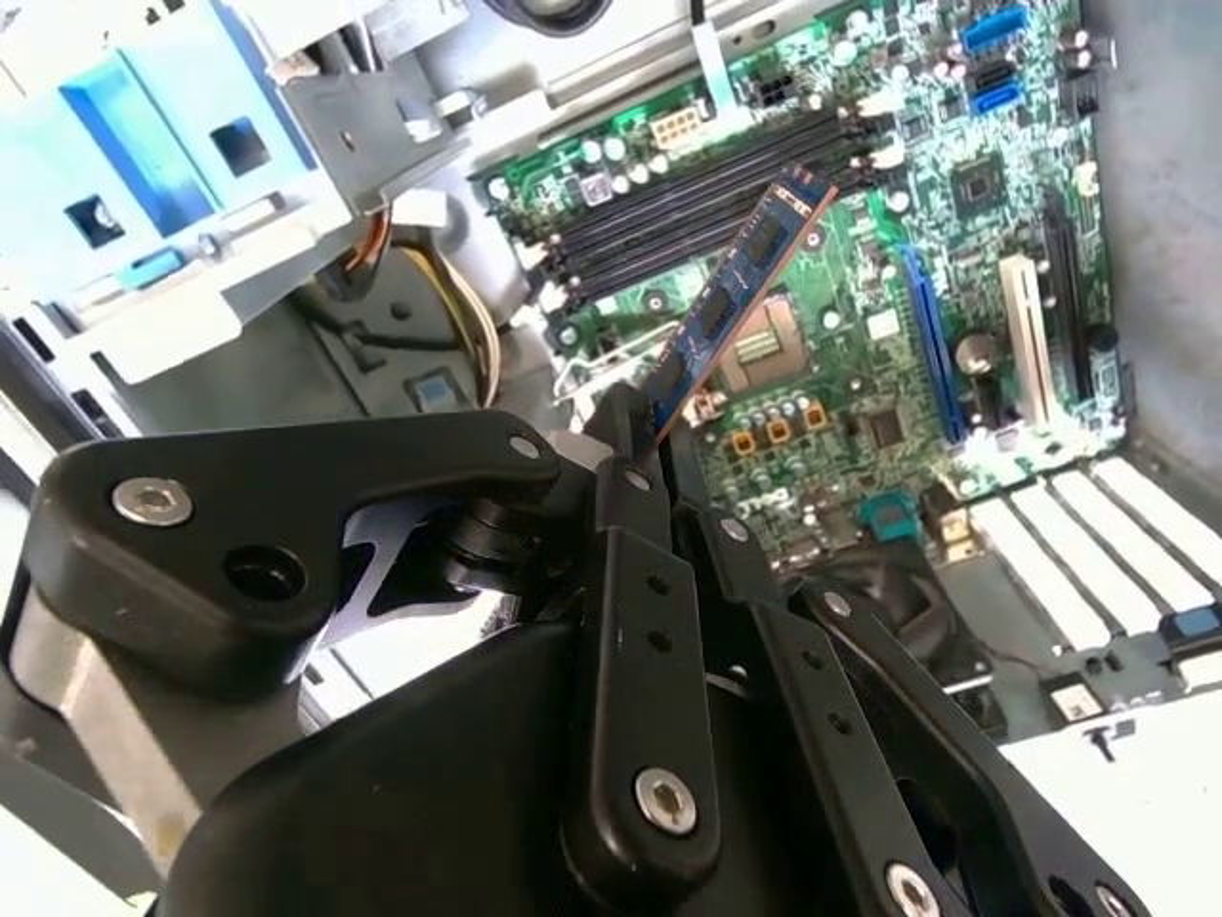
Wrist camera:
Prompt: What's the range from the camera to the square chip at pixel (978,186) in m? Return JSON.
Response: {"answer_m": 0.321}

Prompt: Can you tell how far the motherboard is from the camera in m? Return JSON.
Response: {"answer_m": 0.359}

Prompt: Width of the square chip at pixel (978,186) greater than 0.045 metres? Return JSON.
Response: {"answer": false}

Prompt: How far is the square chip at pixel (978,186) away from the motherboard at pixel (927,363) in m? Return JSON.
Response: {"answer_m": 0.081}

